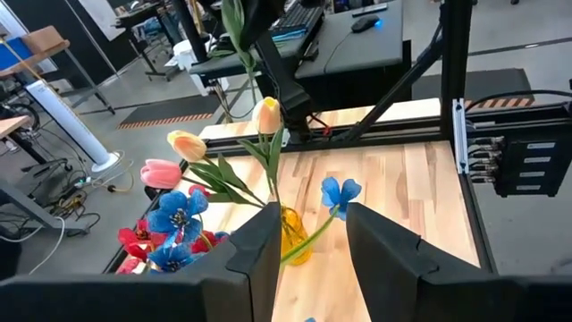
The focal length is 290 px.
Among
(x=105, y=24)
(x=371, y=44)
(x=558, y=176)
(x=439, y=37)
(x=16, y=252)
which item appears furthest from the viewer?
(x=105, y=24)

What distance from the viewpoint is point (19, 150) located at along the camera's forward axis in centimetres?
375.4

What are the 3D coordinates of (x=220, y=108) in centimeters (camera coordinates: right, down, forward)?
(-77.9, -62.9, 330.2)

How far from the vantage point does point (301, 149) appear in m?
0.79

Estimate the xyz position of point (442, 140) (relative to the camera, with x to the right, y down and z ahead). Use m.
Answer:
(0.357, -0.053, 0.665)

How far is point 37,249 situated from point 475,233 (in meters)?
3.07

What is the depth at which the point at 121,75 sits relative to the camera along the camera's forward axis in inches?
212.47

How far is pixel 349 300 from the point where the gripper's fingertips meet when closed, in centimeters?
41.8

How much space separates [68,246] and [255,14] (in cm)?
267.3

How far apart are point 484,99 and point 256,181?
1.950ft

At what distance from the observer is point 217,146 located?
0.92m

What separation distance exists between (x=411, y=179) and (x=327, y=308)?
1.040 feet

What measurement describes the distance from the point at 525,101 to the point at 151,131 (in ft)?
11.37

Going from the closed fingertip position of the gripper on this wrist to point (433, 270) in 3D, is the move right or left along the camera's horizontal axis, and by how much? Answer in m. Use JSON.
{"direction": "right", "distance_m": 0.020}

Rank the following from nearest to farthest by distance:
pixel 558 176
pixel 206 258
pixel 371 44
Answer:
pixel 206 258, pixel 558 176, pixel 371 44

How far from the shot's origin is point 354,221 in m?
0.10

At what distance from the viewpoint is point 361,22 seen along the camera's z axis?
1155 millimetres

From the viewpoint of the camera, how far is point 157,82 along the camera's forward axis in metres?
4.65

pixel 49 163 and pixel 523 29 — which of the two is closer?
pixel 523 29

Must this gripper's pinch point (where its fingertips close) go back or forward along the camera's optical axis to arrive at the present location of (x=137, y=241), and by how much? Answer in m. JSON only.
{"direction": "forward", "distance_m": 0.104}

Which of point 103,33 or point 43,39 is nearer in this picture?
point 43,39

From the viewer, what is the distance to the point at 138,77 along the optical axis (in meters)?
5.16

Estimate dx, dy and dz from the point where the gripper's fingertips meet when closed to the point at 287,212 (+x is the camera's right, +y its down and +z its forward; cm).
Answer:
(-1.2, 6.3, 37.8)

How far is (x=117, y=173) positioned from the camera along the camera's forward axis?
114.40 inches

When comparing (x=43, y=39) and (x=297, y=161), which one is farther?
(x=43, y=39)

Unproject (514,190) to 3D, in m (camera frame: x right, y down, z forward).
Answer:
(0.547, 0.063, 0.693)

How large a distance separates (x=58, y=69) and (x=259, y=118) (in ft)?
16.05
